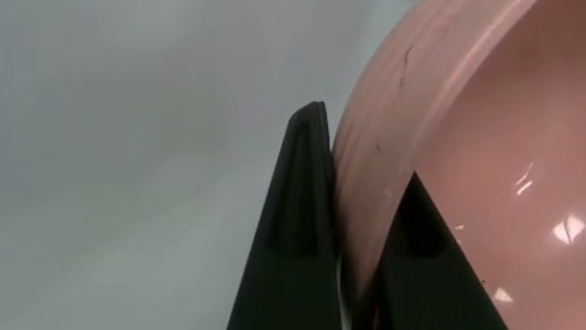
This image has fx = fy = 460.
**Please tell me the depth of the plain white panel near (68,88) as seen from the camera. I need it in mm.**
146 millimeters.

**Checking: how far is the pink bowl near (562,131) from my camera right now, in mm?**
140 millimeters.

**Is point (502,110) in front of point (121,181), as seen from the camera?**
Yes.

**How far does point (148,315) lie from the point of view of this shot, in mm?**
263 millimeters.

